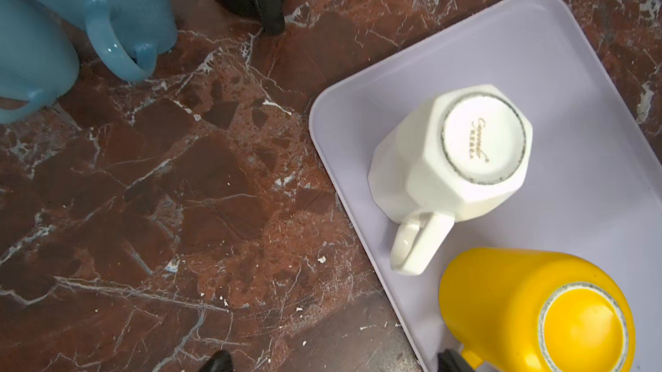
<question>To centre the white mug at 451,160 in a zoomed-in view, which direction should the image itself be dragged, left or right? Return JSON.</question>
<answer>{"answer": "left"}</answer>
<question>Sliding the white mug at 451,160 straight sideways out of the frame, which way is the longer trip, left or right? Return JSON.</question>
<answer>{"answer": "left"}</answer>
